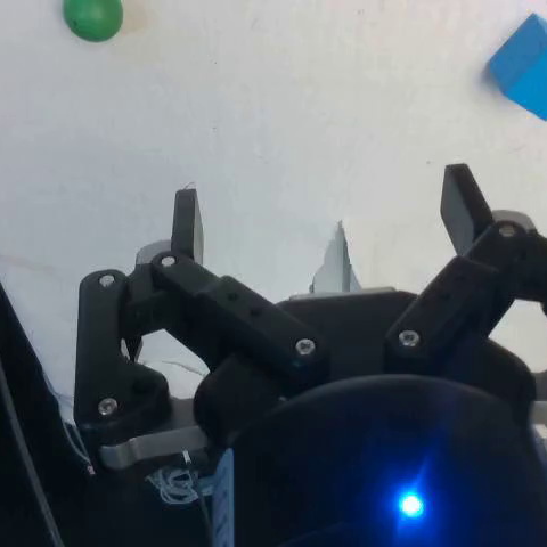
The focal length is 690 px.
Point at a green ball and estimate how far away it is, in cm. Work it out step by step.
Location: (94, 19)
Opposite edges: (66, 21), (122, 21)
Size in the image = 122 - 66 = 56 px
Actual size ≈ 4.0 cm
Distance = focal length × actual size / size in the image = 690 × 4.0 / 56 = 49.3 cm
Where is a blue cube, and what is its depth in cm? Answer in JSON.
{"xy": [539, 67], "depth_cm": 51.5}
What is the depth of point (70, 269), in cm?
75.5
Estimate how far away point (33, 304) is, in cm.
79.9
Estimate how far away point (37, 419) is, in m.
1.17
